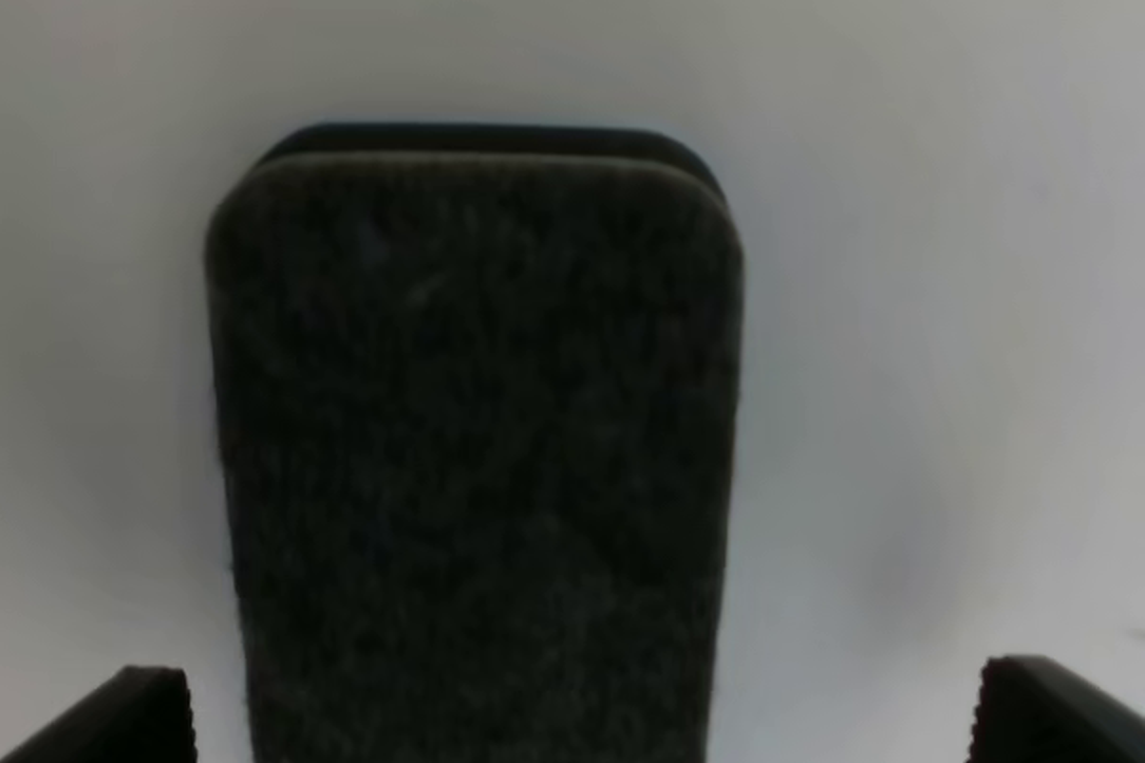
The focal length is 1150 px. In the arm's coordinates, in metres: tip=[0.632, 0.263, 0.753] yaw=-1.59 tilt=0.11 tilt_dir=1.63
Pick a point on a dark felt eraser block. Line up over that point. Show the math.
Dark felt eraser block: at (469, 509)
Where the gripper would land: (578, 702)
Offset right in the image ≈ -0.010 m
Offset up in the image ≈ 0.027 m
Image right, in the arm's axes = (cos(yaw), sin(yaw)) = (cos(-1.59), sin(-1.59)) = (-0.019, -1.000)
Image up, in the arm's axes = (-sin(yaw), cos(yaw)) = (1.000, -0.019)
Move = offset right × image right + offset up × image up = -0.010 × (-0.019, -1.000) + 0.027 × (1.000, -0.019) = (0.027, 0.009) m
New position = tip + move = (0.632, 0.263) + (0.027, 0.009) = (0.659, 0.272) m
Length of the move = √(0.027² + 0.009²) = 0.028 m
Lined up already (within 0.02 m)? 0.028 ≥ 0.02, so no
